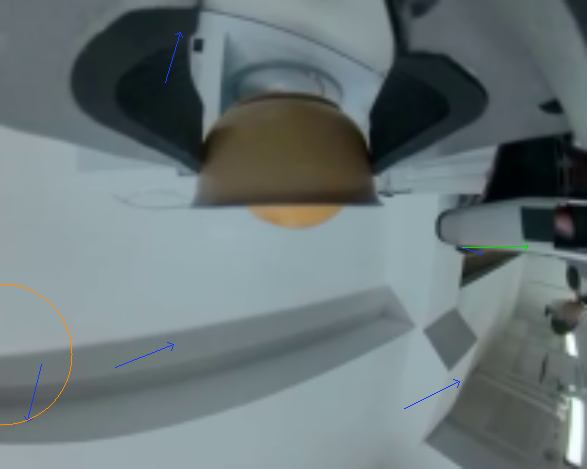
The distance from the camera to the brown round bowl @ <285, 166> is 7.1 cm.
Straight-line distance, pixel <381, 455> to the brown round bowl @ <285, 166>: 163.3 cm.
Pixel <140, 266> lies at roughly 44.0 cm from the camera.
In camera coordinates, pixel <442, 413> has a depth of 76.2 cm.
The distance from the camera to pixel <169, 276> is 47.3 cm.
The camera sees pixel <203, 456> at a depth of 35.0 cm.
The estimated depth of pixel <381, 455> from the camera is 84.9 cm.
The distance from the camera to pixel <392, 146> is 7.5 cm.
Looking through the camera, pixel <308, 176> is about 7.1 cm away.
